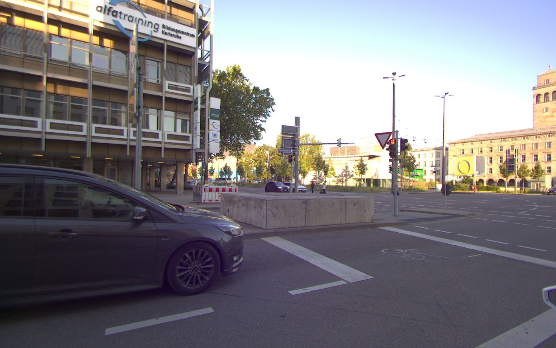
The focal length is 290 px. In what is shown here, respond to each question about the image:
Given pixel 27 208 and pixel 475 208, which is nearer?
pixel 27 208

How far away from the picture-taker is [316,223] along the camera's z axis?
807 cm

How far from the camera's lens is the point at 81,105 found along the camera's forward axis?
23907mm

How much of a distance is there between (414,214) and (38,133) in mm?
23171

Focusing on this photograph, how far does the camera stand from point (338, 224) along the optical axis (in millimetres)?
8326

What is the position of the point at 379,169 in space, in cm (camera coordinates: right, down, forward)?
(2712, -177, 7797)

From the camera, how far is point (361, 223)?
856 cm

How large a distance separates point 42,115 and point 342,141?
25803mm

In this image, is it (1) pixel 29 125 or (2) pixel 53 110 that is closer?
(1) pixel 29 125

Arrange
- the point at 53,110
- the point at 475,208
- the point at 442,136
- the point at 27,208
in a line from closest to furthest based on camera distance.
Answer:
the point at 27,208 → the point at 475,208 → the point at 53,110 → the point at 442,136

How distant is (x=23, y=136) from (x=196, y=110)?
457 inches

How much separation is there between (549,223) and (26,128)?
28.2 m

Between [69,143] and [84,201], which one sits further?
[69,143]

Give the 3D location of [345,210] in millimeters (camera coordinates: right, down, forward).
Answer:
(1974, 993, 8623)

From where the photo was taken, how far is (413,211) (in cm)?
1367

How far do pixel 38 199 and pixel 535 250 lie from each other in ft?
29.0

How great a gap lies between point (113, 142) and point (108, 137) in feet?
1.74

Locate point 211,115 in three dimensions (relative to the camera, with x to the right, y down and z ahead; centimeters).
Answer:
(-660, -555, 2731)

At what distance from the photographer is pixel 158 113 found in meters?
24.1

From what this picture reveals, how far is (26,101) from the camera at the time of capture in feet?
76.1

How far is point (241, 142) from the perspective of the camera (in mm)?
48693

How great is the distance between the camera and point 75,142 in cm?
2086

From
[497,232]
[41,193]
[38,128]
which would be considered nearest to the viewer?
[41,193]
